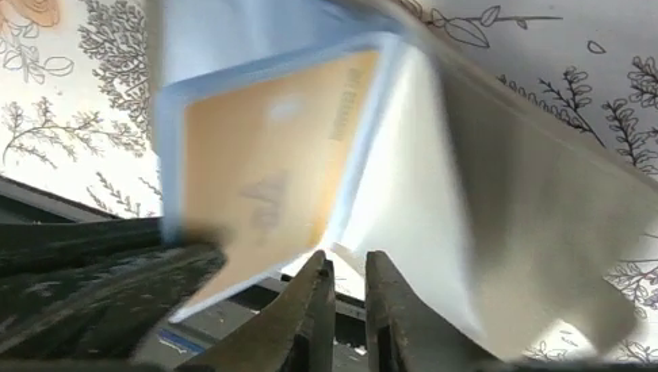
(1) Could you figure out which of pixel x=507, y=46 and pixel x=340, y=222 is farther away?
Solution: Pixel x=340, y=222.
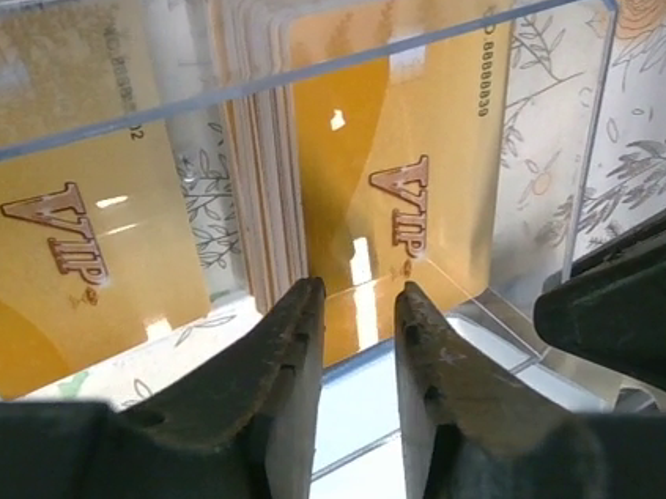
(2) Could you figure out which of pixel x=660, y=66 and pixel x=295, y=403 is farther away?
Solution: Pixel x=660, y=66.
